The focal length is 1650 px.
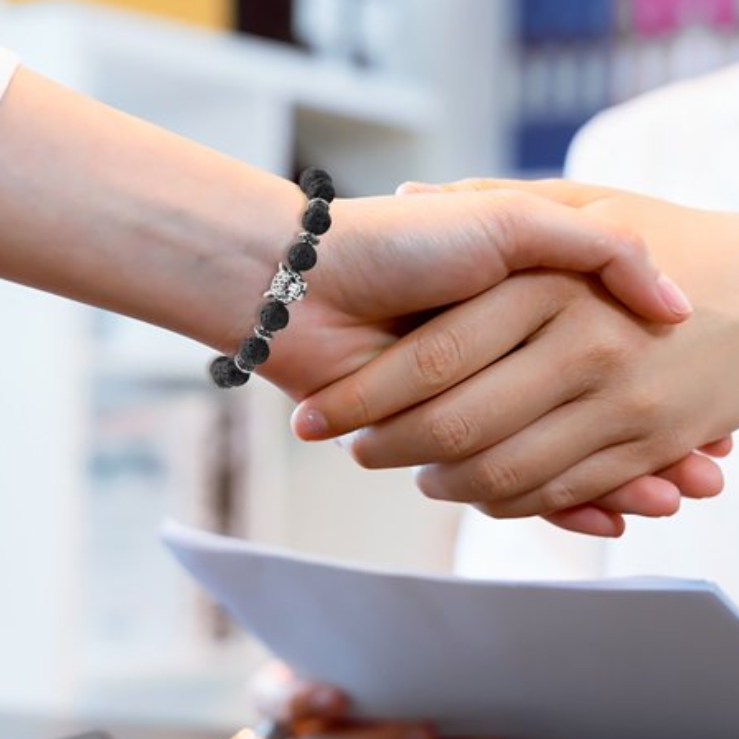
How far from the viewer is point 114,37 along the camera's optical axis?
6.83 feet

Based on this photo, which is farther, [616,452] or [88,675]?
[88,675]

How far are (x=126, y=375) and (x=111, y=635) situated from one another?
1.19 feet

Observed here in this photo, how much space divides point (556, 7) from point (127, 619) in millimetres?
1257

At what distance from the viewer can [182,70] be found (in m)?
2.21

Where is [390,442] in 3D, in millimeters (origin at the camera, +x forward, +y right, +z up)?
(785, 10, -35)

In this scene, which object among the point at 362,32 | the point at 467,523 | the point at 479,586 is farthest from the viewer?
the point at 362,32

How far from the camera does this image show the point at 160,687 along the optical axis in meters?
2.27

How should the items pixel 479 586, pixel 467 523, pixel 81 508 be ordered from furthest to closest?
pixel 81 508 > pixel 467 523 > pixel 479 586

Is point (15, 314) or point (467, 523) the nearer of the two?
point (467, 523)

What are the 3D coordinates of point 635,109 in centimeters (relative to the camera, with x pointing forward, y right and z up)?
(138, 22, 22)

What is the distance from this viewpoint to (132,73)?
221cm

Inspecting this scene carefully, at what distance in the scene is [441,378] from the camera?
30.2 inches

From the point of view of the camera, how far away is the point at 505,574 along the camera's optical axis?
1207 millimetres

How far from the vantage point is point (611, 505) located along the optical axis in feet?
2.73

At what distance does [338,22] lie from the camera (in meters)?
2.58

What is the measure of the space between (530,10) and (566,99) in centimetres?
17

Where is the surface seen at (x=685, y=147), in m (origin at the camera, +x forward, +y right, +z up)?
(1.32, 0.26, 0.18)

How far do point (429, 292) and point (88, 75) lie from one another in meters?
1.39

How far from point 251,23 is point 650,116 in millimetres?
1213

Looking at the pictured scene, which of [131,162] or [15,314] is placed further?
[15,314]

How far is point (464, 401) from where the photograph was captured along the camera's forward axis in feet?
2.52

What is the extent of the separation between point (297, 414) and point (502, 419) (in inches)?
3.9
